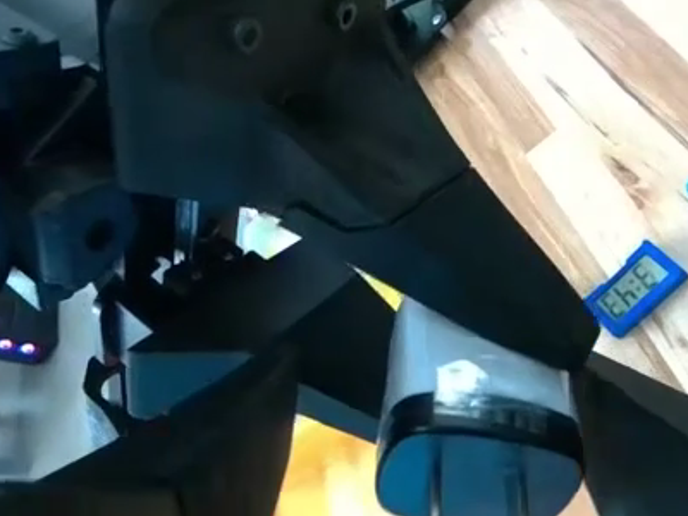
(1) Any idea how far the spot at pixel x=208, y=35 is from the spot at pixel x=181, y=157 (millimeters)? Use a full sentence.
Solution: The real-world distance between the spot at pixel x=208, y=35 and the spot at pixel x=181, y=157 is approximately 18 mm.
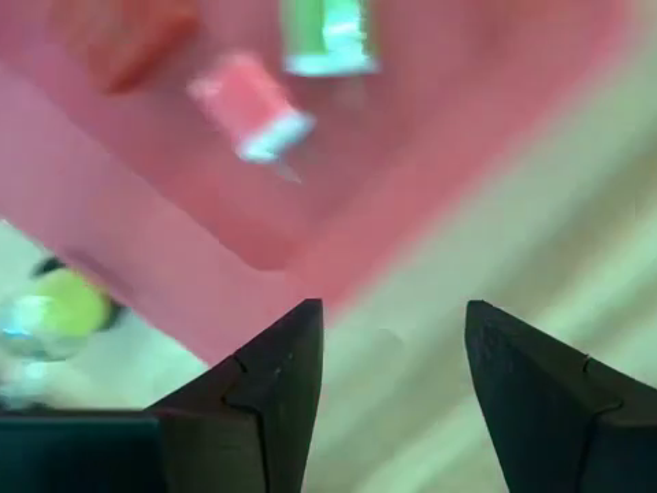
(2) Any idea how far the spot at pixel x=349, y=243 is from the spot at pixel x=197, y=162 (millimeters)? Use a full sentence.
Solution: The real-world distance between the spot at pixel x=349, y=243 and the spot at pixel x=197, y=162 is approximately 80 mm.
